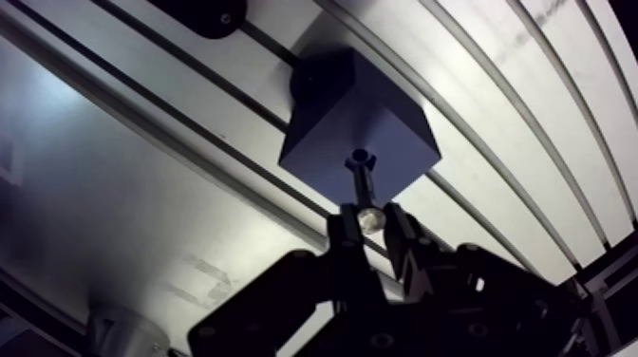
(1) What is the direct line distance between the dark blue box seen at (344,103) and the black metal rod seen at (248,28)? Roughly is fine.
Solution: 11 cm
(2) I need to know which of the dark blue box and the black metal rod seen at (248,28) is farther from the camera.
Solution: The black metal rod
